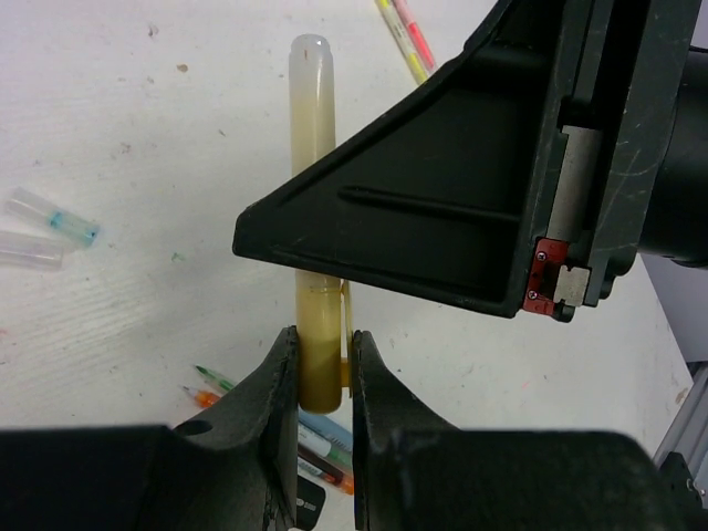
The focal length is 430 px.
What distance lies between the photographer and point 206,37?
11.33 inches

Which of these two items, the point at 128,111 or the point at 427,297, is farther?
the point at 128,111

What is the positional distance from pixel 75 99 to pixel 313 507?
262 millimetres

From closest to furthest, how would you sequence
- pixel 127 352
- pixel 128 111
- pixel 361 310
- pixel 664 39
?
pixel 664 39, pixel 127 352, pixel 128 111, pixel 361 310

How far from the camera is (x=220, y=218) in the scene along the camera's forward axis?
0.26 m

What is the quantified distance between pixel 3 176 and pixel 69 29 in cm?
9.6

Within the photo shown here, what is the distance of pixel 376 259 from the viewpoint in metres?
0.11

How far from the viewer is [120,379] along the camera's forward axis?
214 millimetres

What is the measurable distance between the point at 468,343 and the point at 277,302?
0.566 ft

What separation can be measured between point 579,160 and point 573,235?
0.69 inches

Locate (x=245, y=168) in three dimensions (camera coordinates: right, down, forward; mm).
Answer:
(-76, -65, 281)

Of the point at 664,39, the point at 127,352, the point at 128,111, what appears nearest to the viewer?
the point at 664,39

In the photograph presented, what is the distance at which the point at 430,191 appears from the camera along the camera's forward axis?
0.357ft

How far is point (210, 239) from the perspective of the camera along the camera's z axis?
257mm

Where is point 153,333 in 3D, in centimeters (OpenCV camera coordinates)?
(-11.0, 3.4, 22.7)

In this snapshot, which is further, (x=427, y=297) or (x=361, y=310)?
(x=361, y=310)

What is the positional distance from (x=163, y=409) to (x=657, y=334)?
0.60 m

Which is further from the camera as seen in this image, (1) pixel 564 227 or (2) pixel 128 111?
(2) pixel 128 111

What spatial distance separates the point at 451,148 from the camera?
0.351ft

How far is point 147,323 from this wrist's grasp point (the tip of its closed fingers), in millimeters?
131

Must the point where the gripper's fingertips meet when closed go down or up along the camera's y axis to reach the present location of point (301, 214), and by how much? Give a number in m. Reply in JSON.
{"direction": "up", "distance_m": 0.039}

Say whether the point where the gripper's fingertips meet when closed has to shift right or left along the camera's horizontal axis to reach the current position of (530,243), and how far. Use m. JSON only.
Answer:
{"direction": "right", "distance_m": 0.047}

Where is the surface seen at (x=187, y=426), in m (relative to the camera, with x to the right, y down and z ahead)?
(-0.030, 0.027, 0.074)

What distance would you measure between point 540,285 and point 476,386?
10.64 inches

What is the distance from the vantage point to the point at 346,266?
0.377 feet

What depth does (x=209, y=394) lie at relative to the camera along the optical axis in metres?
0.23

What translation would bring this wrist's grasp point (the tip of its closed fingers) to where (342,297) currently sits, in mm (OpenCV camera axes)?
(2, -15, -8)
